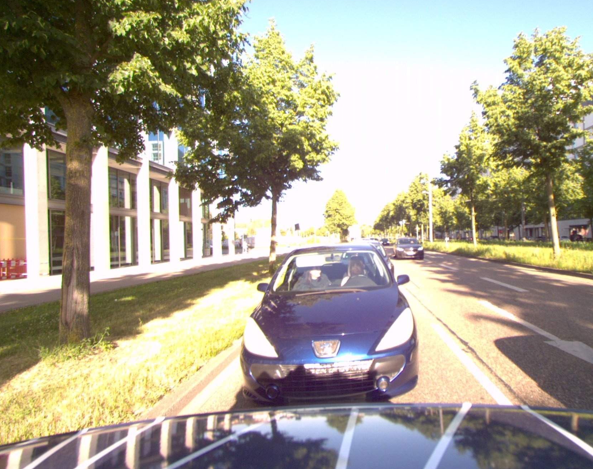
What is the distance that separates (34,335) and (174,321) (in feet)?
7.41

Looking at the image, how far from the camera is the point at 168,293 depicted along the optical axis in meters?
11.4

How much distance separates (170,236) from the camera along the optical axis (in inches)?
1114

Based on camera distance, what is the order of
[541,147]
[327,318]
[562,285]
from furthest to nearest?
[541,147], [562,285], [327,318]

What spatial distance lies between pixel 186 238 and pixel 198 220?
2957 mm

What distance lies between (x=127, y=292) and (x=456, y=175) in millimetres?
20908

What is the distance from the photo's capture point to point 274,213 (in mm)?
14961

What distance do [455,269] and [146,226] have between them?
20.4 meters

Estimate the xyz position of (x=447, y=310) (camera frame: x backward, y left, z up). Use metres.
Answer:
(-6.76, -3.39, -1.69)

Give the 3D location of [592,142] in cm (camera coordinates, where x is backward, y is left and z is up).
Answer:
(-2057, -2184, 686)

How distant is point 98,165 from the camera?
2092 cm

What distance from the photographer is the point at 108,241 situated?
21.3 metres

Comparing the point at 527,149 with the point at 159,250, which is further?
the point at 159,250

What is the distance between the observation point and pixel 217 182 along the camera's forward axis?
14424mm

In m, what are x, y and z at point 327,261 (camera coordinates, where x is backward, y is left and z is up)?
(-4.46, -0.46, -0.37)

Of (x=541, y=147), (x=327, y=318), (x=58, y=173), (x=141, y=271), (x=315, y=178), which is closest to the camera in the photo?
(x=327, y=318)

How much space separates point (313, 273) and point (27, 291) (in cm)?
1330

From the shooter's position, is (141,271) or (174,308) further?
(141,271)

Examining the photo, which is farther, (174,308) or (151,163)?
(151,163)

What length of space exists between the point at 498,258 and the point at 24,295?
65.0 ft

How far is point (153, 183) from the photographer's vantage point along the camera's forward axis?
30586mm

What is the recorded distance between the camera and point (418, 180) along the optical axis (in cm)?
4129

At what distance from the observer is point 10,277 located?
1790cm
